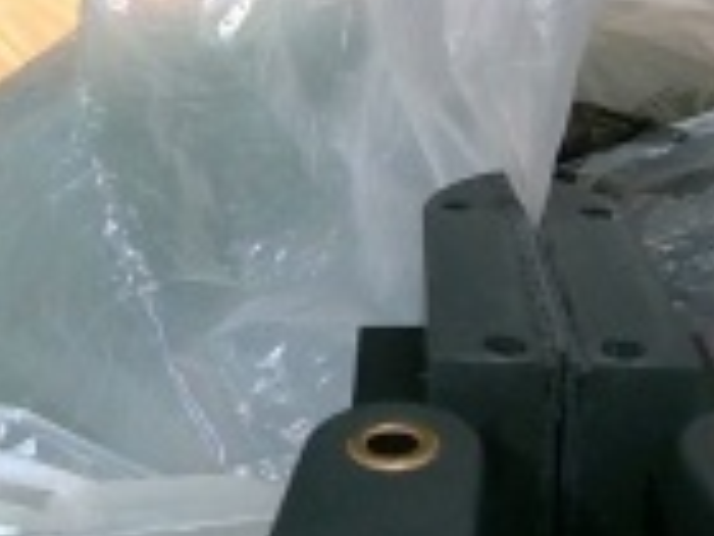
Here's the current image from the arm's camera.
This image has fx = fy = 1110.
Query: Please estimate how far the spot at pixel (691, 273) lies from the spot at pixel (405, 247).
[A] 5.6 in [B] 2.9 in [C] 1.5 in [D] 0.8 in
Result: C
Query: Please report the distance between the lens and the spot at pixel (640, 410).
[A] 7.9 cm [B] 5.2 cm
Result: A
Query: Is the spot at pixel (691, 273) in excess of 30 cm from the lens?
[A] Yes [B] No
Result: B
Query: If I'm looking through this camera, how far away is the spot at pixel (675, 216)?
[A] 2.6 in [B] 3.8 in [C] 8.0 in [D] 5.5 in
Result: D
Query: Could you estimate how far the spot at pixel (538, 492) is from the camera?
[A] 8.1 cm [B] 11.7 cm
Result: A
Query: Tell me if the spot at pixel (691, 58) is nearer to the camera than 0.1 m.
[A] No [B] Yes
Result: A
